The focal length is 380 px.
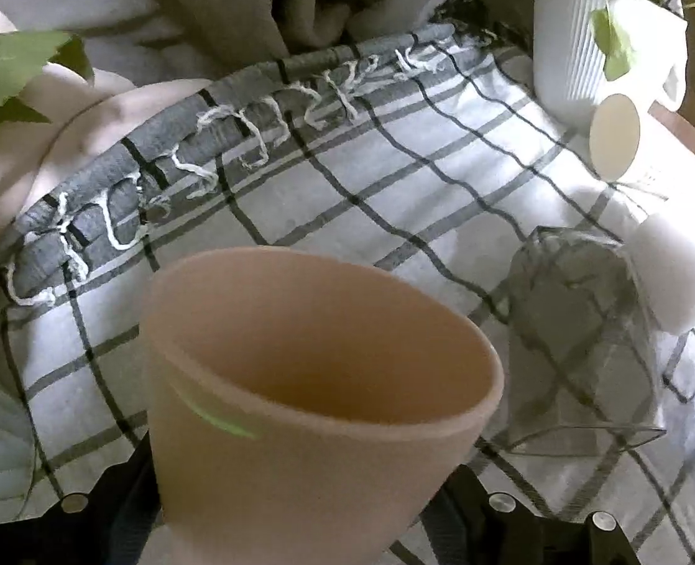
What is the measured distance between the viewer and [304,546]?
5.9cm

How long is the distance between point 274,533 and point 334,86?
282 millimetres

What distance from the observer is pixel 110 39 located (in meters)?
0.194

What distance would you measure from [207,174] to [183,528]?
21.5cm

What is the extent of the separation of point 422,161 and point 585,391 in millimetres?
176

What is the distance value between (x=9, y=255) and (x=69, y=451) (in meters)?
0.134

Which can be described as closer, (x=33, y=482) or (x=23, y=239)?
(x=33, y=482)

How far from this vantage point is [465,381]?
0.083 metres

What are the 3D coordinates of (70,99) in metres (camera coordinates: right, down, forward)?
(-0.174, -0.131, 0.183)

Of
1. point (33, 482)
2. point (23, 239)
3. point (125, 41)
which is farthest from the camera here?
point (125, 41)

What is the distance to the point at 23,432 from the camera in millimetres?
145

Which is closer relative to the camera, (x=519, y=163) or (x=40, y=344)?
(x=40, y=344)

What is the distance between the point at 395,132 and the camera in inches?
10.61

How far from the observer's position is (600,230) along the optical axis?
0.728ft

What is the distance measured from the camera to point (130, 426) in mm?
159

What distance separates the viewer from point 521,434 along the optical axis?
15.6 cm

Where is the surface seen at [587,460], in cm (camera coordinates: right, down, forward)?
(12.2, 8.0, 14.6)
